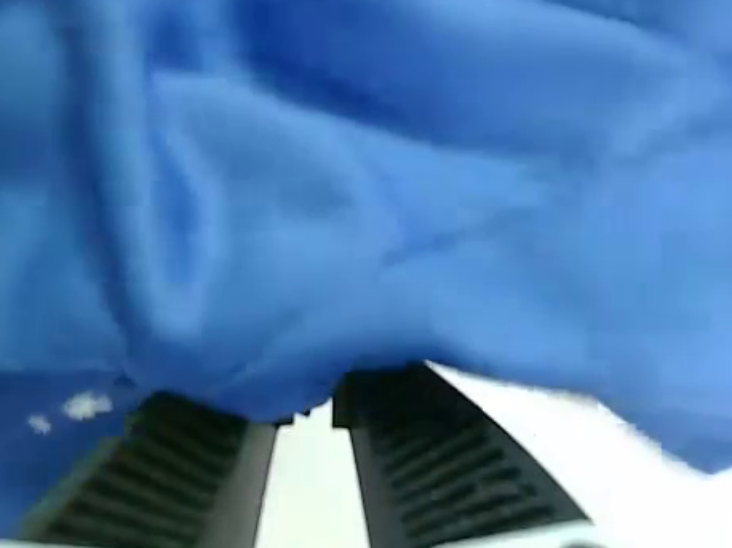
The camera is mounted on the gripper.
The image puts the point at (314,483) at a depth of 6.7 inches.
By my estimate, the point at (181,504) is 3.5 inches from the camera.
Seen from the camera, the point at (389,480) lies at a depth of 3.7 inches.
